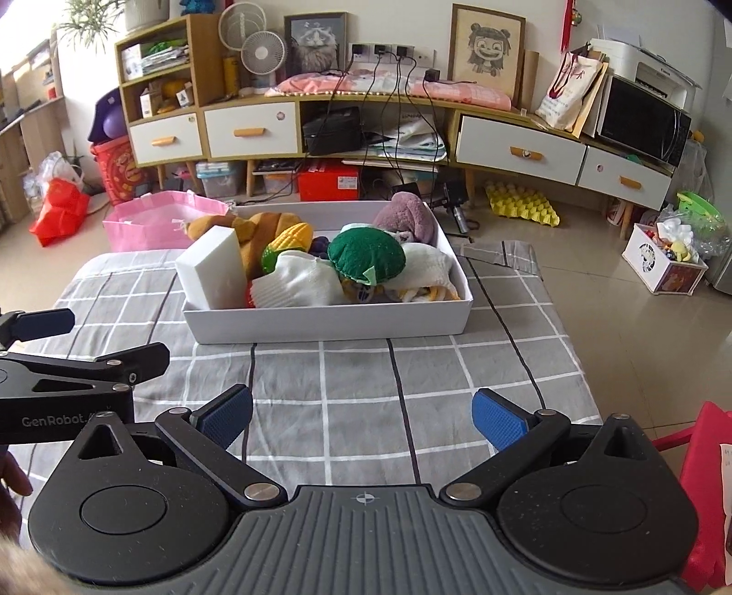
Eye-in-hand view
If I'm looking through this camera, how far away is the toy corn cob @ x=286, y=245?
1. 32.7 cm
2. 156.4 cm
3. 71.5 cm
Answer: 1
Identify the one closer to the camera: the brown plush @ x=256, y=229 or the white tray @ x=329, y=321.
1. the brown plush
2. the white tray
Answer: 2
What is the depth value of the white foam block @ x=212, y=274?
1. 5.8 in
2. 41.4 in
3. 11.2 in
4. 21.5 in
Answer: 3
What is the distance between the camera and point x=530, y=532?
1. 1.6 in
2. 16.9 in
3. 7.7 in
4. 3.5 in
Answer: 1
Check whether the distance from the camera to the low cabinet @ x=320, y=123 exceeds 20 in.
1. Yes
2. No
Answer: 1
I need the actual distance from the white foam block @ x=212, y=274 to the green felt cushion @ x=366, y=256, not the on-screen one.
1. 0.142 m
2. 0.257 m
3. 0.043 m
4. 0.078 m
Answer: 1
